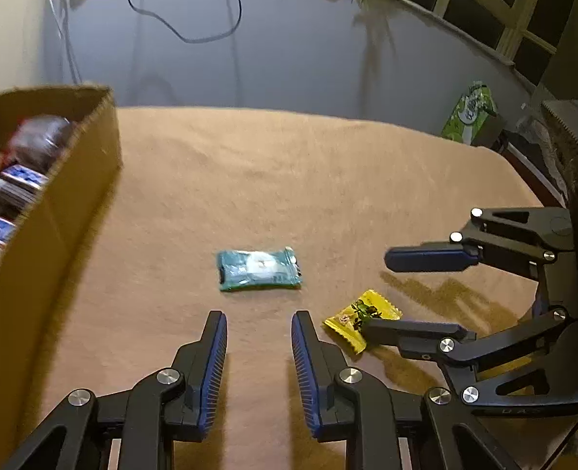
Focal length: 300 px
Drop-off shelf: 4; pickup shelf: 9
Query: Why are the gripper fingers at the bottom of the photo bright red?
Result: They aren't red; they're black.
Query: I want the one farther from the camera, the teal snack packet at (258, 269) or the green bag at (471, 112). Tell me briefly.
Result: The green bag is farther.
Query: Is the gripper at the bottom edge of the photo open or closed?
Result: It is open.
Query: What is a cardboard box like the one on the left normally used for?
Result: It is normally used for holding, storing or shipping things.
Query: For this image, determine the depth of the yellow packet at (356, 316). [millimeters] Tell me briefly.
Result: It's about 151 millimetres away.
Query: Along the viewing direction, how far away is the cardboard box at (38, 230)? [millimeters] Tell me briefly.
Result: Somewhere near 91 millimetres.
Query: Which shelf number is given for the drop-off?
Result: Shelf 4
